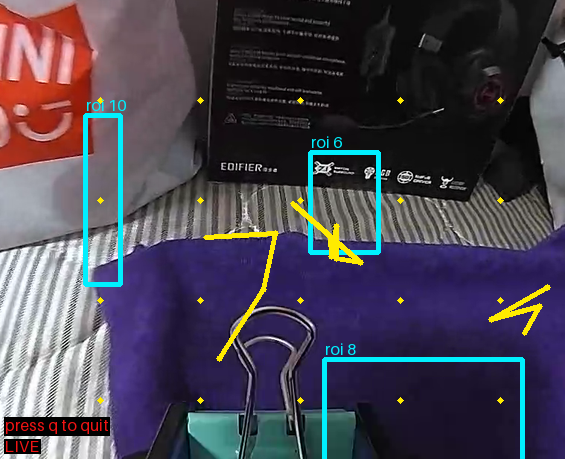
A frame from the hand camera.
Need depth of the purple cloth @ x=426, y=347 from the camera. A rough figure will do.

9 inches

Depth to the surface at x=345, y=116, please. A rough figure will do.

12 inches

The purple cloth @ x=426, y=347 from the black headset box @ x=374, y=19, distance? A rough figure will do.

8 inches

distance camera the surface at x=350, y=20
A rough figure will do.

10 inches

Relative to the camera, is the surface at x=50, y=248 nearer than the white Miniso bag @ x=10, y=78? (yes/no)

no

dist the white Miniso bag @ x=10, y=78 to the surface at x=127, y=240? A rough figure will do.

5 inches

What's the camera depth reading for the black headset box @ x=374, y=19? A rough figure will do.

10 inches

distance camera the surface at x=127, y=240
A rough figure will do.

11 inches

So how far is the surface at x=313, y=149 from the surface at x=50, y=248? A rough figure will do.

7 inches

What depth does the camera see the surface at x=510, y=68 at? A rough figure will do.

11 inches

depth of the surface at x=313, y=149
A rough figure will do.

12 inches

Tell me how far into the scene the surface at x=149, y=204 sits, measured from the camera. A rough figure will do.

12 inches

